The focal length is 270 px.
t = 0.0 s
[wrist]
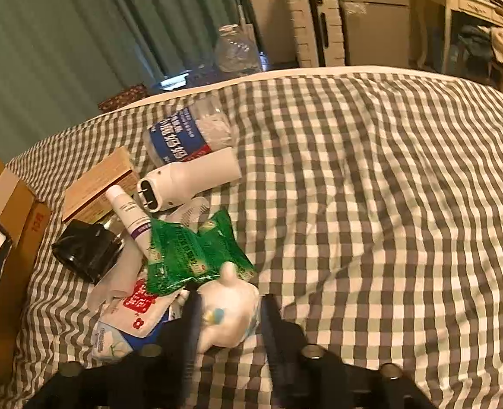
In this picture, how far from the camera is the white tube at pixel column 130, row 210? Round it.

about 23 centimetres

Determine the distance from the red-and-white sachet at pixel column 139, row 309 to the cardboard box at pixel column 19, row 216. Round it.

about 25 centimetres

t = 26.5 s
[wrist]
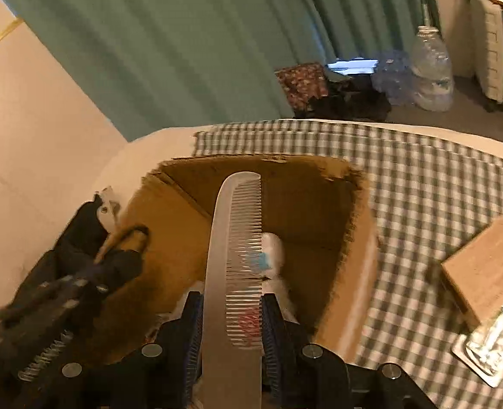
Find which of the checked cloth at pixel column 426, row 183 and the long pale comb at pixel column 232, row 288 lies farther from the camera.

the checked cloth

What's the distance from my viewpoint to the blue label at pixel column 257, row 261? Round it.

about 13 centimetres

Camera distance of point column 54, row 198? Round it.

about 56 centimetres

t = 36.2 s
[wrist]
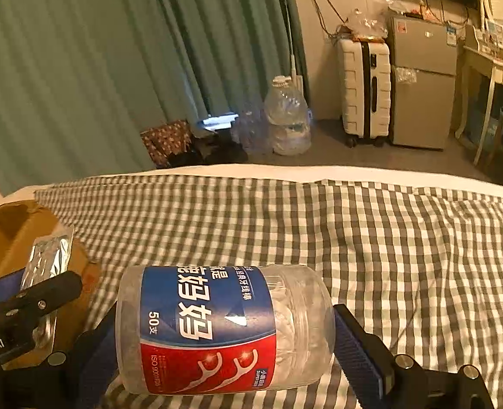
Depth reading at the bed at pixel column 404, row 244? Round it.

about 26 centimetres

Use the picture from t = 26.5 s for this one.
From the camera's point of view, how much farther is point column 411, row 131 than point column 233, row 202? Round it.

about 16 centimetres

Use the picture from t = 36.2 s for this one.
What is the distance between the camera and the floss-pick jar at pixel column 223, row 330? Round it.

about 9 centimetres

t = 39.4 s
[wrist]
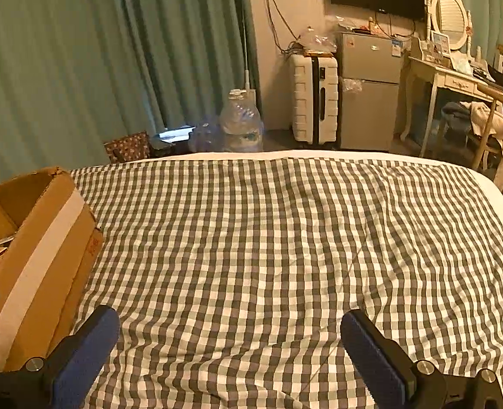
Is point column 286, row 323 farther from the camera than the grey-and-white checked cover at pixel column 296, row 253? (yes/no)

no

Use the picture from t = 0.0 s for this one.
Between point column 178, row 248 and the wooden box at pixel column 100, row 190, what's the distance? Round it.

about 13 centimetres

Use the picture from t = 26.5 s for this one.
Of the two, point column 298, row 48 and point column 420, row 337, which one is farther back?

point column 298, row 48

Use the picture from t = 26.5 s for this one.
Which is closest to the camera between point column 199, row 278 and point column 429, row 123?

point column 199, row 278

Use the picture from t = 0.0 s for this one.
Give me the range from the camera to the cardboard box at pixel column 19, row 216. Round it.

about 26 centimetres

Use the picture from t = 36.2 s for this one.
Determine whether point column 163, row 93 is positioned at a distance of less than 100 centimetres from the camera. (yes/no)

no

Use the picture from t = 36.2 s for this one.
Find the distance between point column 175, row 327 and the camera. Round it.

about 9 centimetres

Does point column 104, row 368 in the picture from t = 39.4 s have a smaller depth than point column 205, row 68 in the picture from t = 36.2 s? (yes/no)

yes

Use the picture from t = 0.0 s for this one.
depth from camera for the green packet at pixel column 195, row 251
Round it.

about 20 centimetres

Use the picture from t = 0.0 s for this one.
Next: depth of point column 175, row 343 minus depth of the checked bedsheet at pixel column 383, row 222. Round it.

about -12 centimetres

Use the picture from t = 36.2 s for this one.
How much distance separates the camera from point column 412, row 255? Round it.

about 25 centimetres

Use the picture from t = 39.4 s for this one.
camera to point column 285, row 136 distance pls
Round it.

about 191 centimetres

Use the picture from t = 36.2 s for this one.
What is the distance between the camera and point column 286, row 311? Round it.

about 10 centimetres

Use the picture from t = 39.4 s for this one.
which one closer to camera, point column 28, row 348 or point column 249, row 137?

point column 28, row 348

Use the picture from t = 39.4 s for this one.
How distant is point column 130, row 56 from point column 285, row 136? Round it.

about 134 centimetres

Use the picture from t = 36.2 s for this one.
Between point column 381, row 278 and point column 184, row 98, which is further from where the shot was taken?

point column 184, row 98

